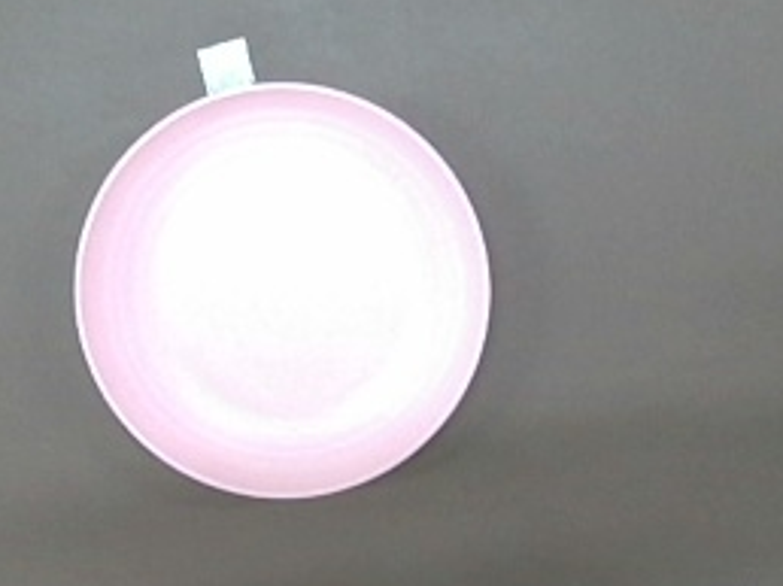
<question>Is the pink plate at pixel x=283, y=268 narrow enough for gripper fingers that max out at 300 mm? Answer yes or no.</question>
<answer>Yes.</answer>
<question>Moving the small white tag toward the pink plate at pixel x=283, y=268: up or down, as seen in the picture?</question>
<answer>down</answer>
